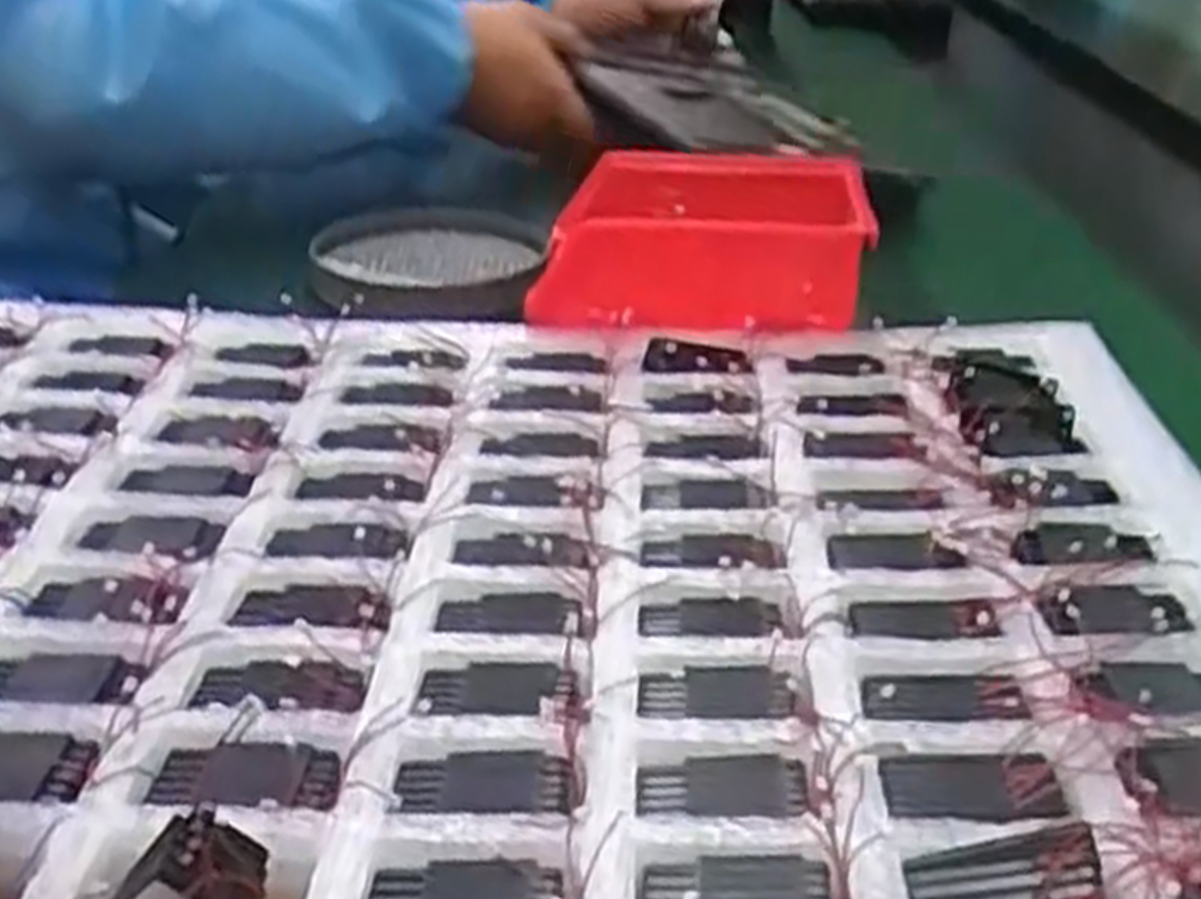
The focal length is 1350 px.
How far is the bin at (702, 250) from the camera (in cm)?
59.2
